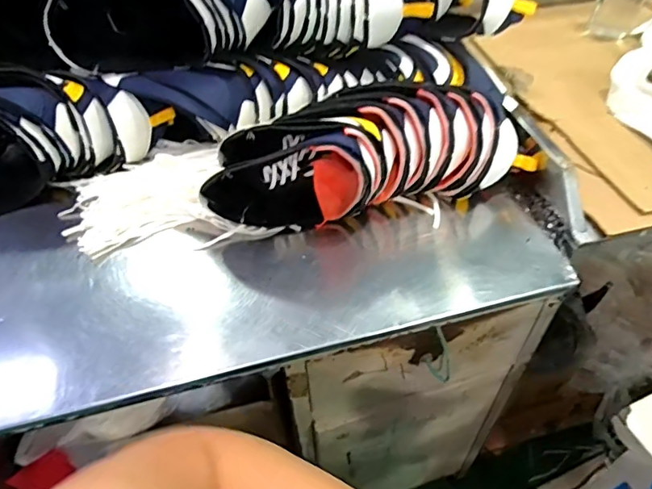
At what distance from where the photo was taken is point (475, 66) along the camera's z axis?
707 millimetres

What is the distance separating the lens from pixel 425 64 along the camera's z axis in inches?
29.04

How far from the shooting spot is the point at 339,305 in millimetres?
599

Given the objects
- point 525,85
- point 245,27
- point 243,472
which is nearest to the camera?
point 243,472

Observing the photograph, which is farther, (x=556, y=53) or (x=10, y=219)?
(x=556, y=53)

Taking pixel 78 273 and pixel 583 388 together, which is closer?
pixel 78 273

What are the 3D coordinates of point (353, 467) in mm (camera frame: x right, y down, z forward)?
(49, 392, 869)

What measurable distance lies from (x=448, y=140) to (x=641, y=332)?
108.3cm

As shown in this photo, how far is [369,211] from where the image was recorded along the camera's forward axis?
727 mm

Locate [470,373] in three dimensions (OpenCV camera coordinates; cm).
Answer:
(22.2, 19.7, 75.1)

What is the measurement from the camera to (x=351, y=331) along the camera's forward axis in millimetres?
573

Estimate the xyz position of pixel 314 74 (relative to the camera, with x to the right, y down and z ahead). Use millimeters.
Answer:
(-17, -252, 733)

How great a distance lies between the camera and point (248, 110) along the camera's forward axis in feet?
2.40

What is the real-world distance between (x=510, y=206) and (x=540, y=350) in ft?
1.40

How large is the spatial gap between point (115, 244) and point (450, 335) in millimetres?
464

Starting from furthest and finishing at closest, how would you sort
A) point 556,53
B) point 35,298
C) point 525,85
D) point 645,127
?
point 556,53
point 525,85
point 645,127
point 35,298

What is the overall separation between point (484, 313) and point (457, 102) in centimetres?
28.0

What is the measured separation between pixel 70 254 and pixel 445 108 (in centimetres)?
53.2

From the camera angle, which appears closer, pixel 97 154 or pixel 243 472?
pixel 243 472

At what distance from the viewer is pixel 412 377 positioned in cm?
69.5

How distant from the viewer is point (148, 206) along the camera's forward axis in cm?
70.3

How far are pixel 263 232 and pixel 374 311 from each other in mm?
200

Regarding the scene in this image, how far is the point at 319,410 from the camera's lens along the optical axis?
0.71 metres
